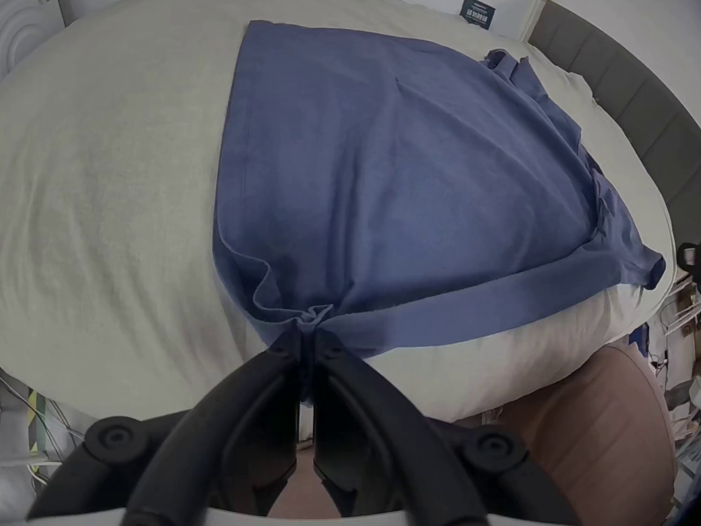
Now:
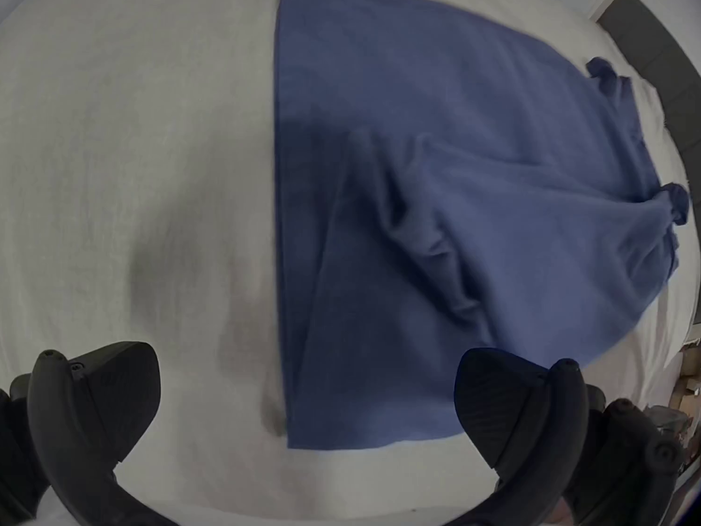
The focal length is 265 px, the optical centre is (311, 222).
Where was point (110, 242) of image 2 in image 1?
[148, 119]
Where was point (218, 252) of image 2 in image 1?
[205, 115]
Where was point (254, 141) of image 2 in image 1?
[227, 84]
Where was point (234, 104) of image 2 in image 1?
[220, 74]
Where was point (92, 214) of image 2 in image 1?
[139, 112]
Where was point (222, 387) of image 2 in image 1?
[192, 164]
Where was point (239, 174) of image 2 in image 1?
[219, 93]
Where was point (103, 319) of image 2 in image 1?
[132, 147]
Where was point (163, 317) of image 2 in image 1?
[170, 139]
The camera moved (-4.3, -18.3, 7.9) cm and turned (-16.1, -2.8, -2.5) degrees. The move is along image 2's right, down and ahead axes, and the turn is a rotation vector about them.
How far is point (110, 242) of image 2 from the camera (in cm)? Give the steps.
In image 1: (148, 119)
Lens distortion: too large to triangulate
Depth by eye ~ 11.6 cm
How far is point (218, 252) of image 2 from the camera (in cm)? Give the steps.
In image 1: (205, 115)
Lens distortion: too large to triangulate
Depth by eye ~ 11.9 cm
